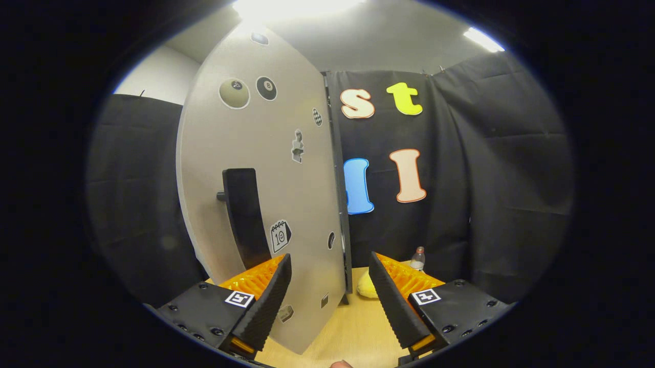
Query: Which is at less depth: the spot at pixel [373, 186] or the spot at pixel [323, 92]? Tell me briefly.
Result: Closer: the spot at pixel [323, 92]
Query: Guess how far the spot at pixel [331, 219] is from the lens. (Unit: mm) Answer in a sentence.
Result: That's 378 millimeters.
Query: What depth would a depth sensor at the camera report for the spot at pixel [461, 229], in mm? Answer in a sentence.
Result: I'd say 716 millimeters.
Query: Could you estimate how far the spot at pixel [425, 101] is from the camera, in mm? Answer in a sentence.
Result: It's roughly 716 millimeters from the lens.
Query: How far does the camera sit from the spot at pixel [357, 115], in mm? Answer in a sentence.
Result: I'd say 807 millimeters.
Query: Estimate the camera's range to the spot at pixel [373, 120]. (Unit: mm) Tell me briefly.
Result: 803 millimeters from the camera.
Query: Not the pixel distance, the real one: how far is the spot at pixel [425, 101] from the spot at pixel [331, 219], in mm? Tell me briefly.
Result: About 912 millimeters.
